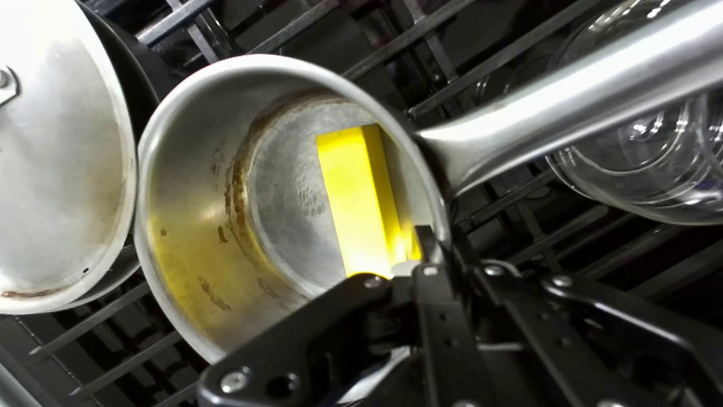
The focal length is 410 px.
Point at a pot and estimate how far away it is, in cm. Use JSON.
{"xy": [237, 243], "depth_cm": 24.9}
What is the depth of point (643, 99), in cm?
14.1
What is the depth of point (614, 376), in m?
0.076
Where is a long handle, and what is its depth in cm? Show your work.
Pixel: (658, 65)
Endpoints: (568, 65), (599, 131)
Apparent size = √((599 − 568)² + (131 − 65)²) = 73 px
Physical size ≈ 2.6 cm
Depth = focal length × physical size ÷ apparent size = 410 × 2.6 ÷ 73 = 14.6 cm
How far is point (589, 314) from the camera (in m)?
0.111
